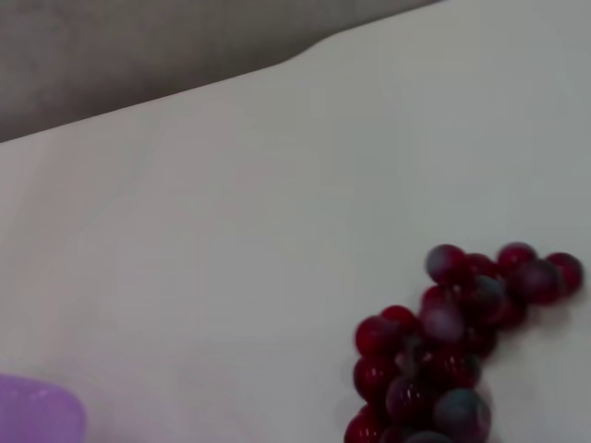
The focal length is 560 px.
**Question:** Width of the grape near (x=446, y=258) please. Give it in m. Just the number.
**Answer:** 0.019

